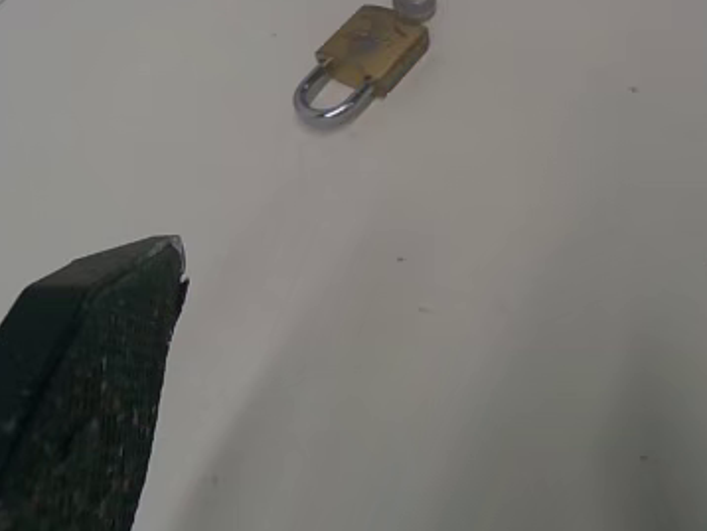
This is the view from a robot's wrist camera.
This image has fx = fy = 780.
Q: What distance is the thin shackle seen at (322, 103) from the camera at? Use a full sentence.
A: In this image, the depth of the thin shackle seen at (322, 103) is roughly 21.6 cm.
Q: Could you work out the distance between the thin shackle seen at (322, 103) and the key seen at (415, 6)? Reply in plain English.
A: Straight-line distance, the thin shackle seen at (322, 103) to the key seen at (415, 6): 4.1 cm.
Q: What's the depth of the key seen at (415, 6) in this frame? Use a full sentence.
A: The depth of the key seen at (415, 6) is 22.3 cm.
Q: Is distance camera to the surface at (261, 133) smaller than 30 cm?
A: Yes.
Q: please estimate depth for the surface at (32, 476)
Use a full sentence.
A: The surface at (32, 476) appears at a camera distance of 6.5 cm.
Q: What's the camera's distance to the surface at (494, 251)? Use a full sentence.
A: From the viewpoint of this photo, the surface at (494, 251) is 17.6 cm away.
